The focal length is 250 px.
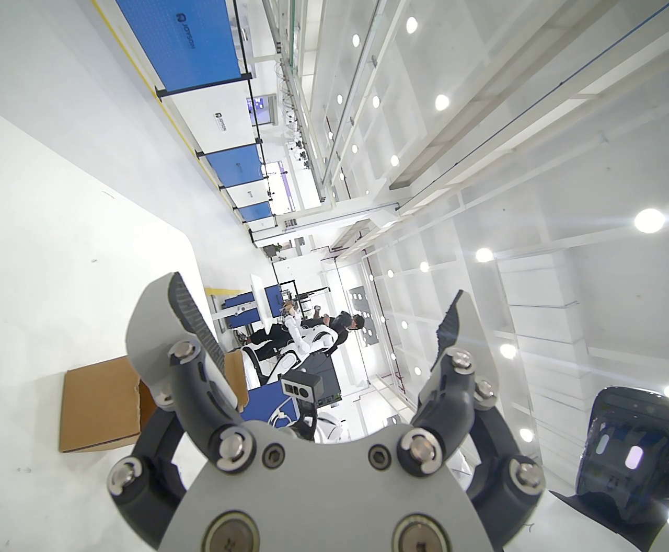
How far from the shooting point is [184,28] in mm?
2189

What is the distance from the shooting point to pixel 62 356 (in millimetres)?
252

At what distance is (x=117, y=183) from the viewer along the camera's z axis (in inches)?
64.47

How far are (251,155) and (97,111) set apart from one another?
309.1cm

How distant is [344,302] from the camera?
706.7cm

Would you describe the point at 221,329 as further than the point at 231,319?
No

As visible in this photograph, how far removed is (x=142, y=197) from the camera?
195.5 centimetres

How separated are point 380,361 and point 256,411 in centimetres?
654.5

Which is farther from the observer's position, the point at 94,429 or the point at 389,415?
the point at 389,415

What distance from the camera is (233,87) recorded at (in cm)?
302.3

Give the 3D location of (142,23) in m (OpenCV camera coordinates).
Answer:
(-1.677, -2.379, 2.027)

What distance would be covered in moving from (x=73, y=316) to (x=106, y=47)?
2883mm

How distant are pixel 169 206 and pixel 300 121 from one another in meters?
4.93

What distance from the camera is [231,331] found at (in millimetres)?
3264

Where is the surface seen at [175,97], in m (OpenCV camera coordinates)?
(-1.849, -2.284, 2.926)

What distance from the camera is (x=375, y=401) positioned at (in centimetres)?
676.5

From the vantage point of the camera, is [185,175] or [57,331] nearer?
[57,331]
